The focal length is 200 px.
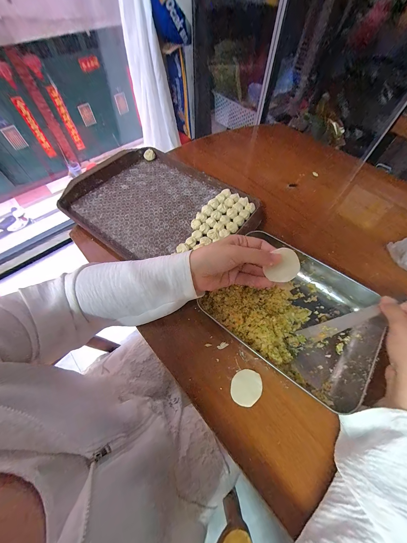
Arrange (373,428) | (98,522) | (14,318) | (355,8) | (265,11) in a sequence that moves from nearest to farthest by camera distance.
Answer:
(98,522) → (373,428) → (14,318) → (355,8) → (265,11)

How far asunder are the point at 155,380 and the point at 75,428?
1.054 ft

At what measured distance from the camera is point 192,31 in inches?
37.67

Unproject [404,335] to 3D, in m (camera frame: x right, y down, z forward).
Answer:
(0.246, 0.078, 0.246)

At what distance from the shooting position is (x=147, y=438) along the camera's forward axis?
357 millimetres

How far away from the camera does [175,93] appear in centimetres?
111.7

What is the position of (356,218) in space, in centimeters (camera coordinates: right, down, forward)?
(58.9, -20.5, 77.4)

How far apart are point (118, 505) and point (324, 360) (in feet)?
1.042

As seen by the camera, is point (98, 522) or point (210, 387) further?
point (210, 387)

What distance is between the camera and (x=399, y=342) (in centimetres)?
24.2

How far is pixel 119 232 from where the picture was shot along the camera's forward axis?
43.4 cm

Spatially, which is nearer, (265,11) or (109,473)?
(109,473)

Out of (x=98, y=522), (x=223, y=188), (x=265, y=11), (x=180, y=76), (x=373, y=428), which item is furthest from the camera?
(x=180, y=76)

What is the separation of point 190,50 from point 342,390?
1.474 metres

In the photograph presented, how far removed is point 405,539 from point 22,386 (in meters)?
0.410

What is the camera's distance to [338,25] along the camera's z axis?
67.5 cm

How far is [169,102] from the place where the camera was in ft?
3.780

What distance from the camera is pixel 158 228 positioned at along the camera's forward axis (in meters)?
0.439

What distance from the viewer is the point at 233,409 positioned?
279 mm

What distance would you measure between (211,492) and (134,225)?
595mm

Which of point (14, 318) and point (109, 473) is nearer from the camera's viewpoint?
point (109, 473)

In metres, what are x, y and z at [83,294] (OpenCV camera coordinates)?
(-0.179, 0.035, 0.300)

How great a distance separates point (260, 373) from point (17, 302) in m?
0.358
